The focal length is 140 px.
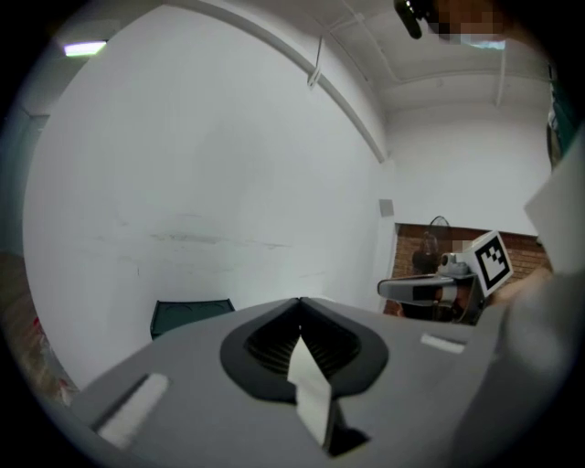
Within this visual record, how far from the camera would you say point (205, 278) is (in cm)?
38.8

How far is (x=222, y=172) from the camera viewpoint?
15.51 inches

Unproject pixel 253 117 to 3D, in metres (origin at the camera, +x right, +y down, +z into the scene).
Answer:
(-0.155, -0.448, 0.427)

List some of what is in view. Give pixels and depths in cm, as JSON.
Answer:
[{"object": "box", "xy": [187, 316], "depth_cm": 29.6}]

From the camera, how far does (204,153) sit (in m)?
0.348

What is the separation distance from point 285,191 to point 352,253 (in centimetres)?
74.6

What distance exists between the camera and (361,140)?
1037 millimetres

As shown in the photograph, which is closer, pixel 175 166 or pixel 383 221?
pixel 175 166

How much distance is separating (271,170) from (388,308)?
2.026 metres

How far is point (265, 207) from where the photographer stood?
51.1cm

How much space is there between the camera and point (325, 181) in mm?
731

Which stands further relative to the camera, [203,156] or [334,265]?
[334,265]

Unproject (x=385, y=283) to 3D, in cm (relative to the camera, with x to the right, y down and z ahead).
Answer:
(12.9, 7.1, 16.8)

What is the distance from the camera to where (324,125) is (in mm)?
691

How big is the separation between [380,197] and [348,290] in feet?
3.581

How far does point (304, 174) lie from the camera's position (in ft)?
2.046

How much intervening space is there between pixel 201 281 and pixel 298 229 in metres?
0.436

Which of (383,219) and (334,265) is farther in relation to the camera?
(383,219)
